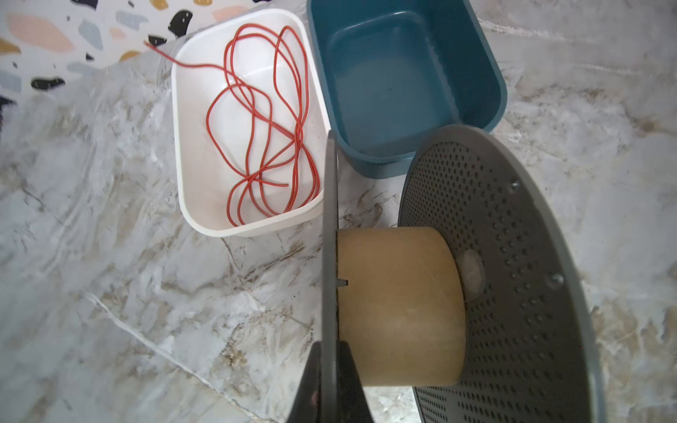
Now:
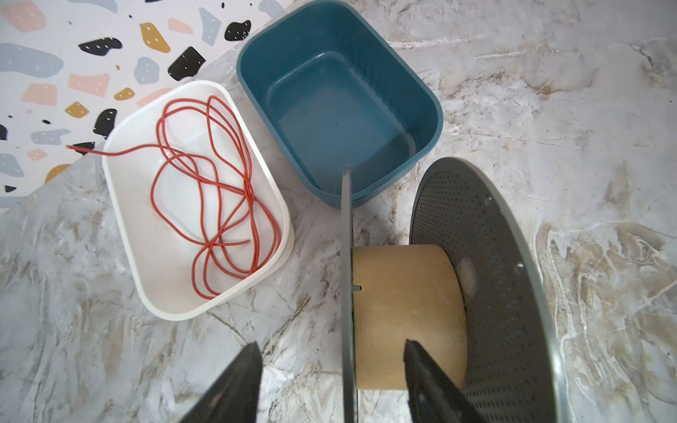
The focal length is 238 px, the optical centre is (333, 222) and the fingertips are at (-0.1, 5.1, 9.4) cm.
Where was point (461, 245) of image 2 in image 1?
[467, 235]
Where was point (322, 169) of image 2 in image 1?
[360, 133]
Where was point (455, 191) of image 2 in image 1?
[463, 169]
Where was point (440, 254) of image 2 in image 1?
[438, 240]
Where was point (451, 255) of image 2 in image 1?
[452, 244]
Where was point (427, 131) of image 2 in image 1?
[481, 121]
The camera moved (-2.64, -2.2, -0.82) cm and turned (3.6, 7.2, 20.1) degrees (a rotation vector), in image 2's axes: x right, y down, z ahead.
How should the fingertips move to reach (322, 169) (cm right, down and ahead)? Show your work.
Same point in image 1: (360, 133)
Lens distortion: small, but non-square pixels can throw off triangulation
Depth ≈ 30.6 cm
Right of the camera ≈ -1.5 cm
Down from the camera ≈ -6.3 cm
Offset = (right, down, depth) − fingertips = (-1.5, -6.3, 30.6) − (-0.1, 5.1, 9.4) = (-1.4, -11.4, 21.2) cm
Would closing now pinch that exact spot? no
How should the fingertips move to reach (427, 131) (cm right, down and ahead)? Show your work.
Same point in image 1: (481, 121)
Lens distortion: small, but non-square pixels can throw off triangulation
Depth ≈ 27.5 cm
Right of the camera ≈ 10.8 cm
Down from the camera ≈ -9.8 cm
Offset = (right, down, depth) − fingertips = (10.8, -9.8, 27.5) − (-0.1, 5.1, 9.4) = (10.9, -14.9, 18.1) cm
Would closing now pinch that exact spot? no
